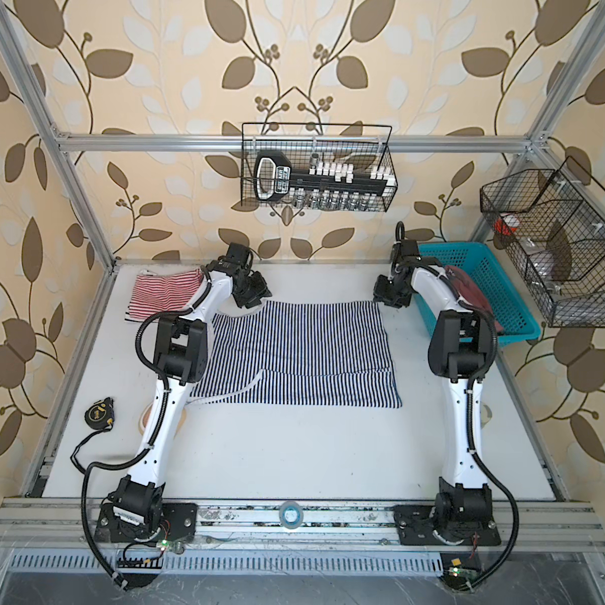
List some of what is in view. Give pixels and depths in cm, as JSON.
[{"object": "black yellow tape measure", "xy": [100, 416], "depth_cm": 87.3}, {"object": "grey ring on rail", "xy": [291, 513], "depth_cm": 76.7}, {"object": "black handled tool in basket", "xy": [275, 179], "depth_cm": 85.7}, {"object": "aluminium base rail", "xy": [566, 553], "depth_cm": 76.6}]
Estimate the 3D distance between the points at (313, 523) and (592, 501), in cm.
59.3
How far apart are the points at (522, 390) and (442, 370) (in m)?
0.487
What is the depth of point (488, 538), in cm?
73.7
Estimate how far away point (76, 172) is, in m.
1.015
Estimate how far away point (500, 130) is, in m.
0.924
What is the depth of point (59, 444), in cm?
87.6
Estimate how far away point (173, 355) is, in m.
0.719
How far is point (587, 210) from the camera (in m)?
0.751
